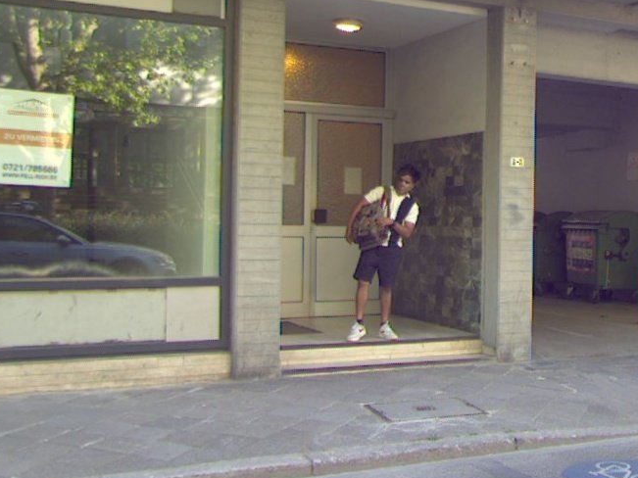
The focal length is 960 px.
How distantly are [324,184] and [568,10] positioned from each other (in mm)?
3431

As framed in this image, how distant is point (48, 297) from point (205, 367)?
135 cm

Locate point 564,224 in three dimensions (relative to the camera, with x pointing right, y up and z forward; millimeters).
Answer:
(4078, 229, 15598)

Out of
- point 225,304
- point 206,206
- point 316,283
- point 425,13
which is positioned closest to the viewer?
point 225,304

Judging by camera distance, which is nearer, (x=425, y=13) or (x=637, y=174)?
(x=425, y=13)

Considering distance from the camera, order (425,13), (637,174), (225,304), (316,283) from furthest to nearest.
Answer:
(637,174)
(316,283)
(425,13)
(225,304)

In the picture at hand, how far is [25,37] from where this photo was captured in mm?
9870

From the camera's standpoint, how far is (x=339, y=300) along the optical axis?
11.4 metres

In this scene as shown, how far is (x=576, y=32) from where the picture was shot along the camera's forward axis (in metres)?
10.2

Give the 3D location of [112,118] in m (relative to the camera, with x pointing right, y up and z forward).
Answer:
(-2.77, 1.62, 14.05)

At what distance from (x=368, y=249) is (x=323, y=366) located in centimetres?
121

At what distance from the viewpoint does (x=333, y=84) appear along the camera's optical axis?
11322mm

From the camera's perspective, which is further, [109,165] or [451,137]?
[109,165]

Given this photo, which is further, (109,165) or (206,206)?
(109,165)

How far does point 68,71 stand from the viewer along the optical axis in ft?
40.4

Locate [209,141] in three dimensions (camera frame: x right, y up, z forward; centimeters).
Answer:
(-95, 85, 902)

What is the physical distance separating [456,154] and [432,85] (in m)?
1.69

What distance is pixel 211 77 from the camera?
9010 mm

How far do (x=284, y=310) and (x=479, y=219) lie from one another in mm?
2744

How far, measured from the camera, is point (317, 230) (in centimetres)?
1129

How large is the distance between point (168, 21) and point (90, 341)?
8.75 ft

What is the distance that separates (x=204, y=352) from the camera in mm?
8419

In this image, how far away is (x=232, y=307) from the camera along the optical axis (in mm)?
8443
